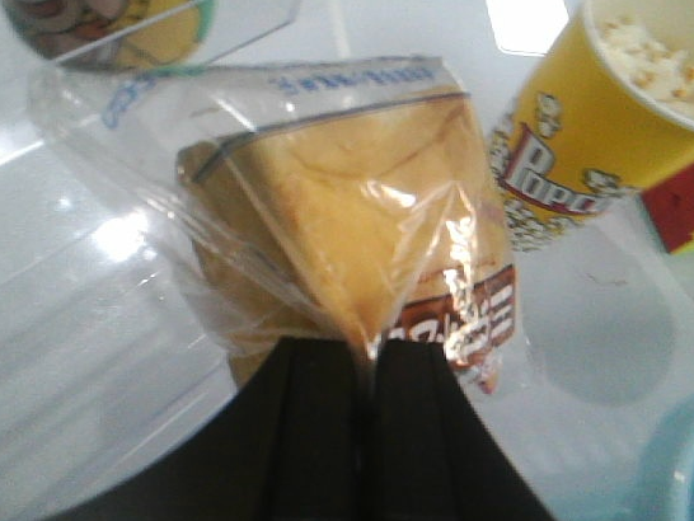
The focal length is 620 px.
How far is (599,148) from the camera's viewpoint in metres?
0.316

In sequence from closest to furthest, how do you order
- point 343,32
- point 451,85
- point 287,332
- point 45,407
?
point 287,332
point 451,85
point 45,407
point 343,32

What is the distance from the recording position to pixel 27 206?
0.375 meters

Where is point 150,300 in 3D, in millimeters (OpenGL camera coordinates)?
(-116, -23, -373)

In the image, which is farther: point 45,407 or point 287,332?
point 45,407

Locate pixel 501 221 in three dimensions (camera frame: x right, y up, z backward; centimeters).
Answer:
(4.2, 1.1, -16.8)

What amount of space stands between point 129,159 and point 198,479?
129 mm

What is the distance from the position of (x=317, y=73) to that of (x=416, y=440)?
111 millimetres

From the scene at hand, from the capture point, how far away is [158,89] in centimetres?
18.1

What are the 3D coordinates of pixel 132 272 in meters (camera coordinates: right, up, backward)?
(-0.127, -0.007, -0.376)

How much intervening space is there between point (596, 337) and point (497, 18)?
28.3cm

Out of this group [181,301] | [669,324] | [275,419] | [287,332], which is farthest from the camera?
[669,324]

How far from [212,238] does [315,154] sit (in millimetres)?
31

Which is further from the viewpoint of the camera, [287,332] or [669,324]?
[669,324]

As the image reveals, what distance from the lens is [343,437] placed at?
0.288 ft

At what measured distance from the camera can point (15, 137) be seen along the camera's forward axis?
15.44 inches

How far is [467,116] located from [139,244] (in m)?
0.268

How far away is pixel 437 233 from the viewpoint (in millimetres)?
147

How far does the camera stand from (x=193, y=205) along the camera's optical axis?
15.3cm

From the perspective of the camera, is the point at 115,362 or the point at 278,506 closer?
the point at 278,506

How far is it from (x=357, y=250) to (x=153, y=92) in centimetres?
9.0

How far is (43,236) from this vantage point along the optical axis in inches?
14.56

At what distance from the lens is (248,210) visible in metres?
0.135
